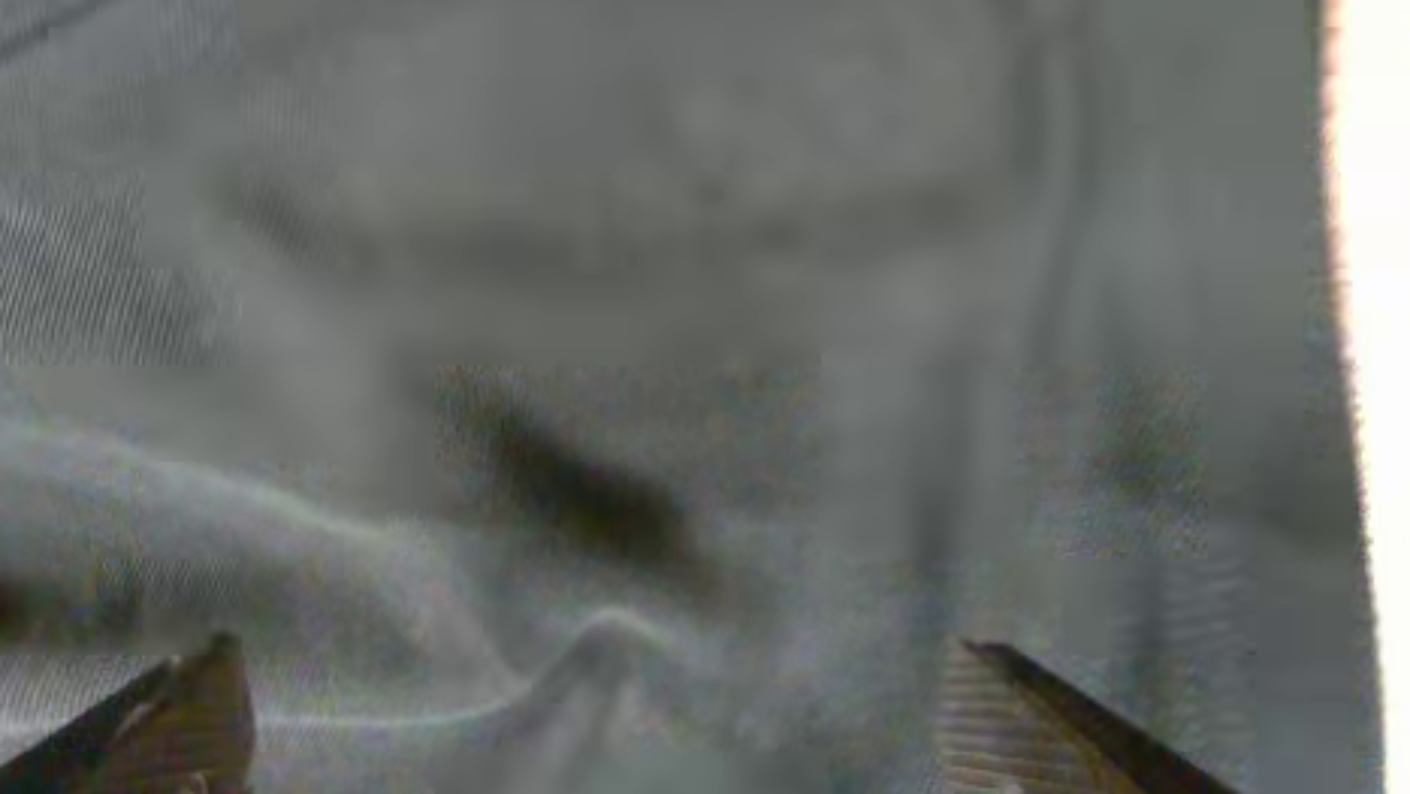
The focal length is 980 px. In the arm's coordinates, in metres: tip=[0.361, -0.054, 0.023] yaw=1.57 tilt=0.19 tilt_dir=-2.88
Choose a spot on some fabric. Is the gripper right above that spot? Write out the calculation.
Fabric: at (511, 240)
Going straight down, the gripper lands at: (632, 531)
Offset right in the image: about -0.015 m
Offset up in the image: about 0.038 m
Image right, in the arm's axes = (cos(yaw), sin(yaw)) = (cos(1.57), sin(1.57)) = (0.001, 1.000)
Image up, in the arm's axes = (-sin(yaw), cos(yaw)) = (-1.000, 0.001)
Move = offset right * image right + offset up * image up = -0.015 * (0.001, 1.000) + 0.038 * (-1.000, 0.001) = (-0.038, -0.015) m
Target = tip + move = (0.361, -0.054) + (-0.038, -0.015) = (0.323, -0.069) m
Length of the move = sqrt((-0.038)^2 + (-0.015)^2) = 0.041 m
Lined up (within 0.02 m)? 0.041 >= 0.02, so no
